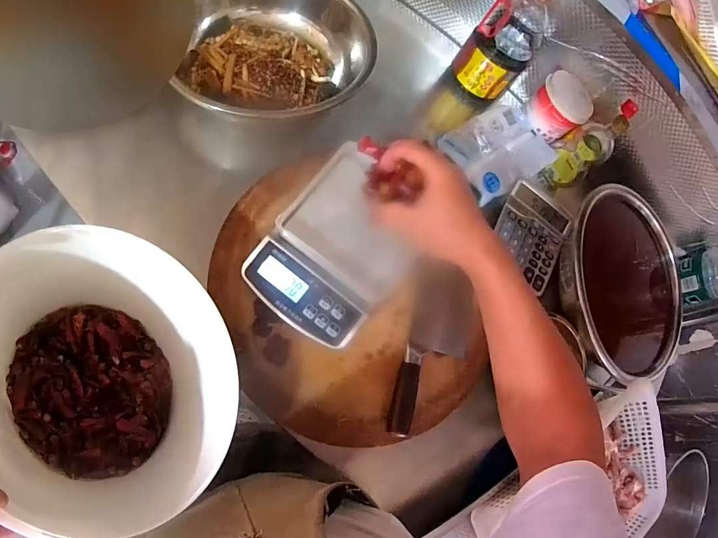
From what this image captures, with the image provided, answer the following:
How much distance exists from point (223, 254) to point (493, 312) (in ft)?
1.167

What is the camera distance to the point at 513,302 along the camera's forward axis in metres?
0.341

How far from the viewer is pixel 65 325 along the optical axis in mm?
528

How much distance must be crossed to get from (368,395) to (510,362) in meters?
0.221

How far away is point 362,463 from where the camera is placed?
0.563 meters

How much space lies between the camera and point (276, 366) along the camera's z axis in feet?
1.654

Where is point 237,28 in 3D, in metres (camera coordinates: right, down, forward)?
(-0.206, -0.449, 0.644)

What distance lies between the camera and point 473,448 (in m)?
0.610

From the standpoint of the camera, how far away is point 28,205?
3.286 feet

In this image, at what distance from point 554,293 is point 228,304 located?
1.861 ft

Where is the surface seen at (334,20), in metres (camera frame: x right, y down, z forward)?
(-0.025, -0.428, 0.616)

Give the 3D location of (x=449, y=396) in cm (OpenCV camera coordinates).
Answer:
(12.9, 17.3, 54.2)

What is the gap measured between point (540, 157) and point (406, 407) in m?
0.538

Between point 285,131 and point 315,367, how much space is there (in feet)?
1.386

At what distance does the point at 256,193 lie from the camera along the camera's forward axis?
1.779 feet

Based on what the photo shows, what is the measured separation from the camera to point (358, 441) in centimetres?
50.5

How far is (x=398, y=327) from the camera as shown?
0.554 meters
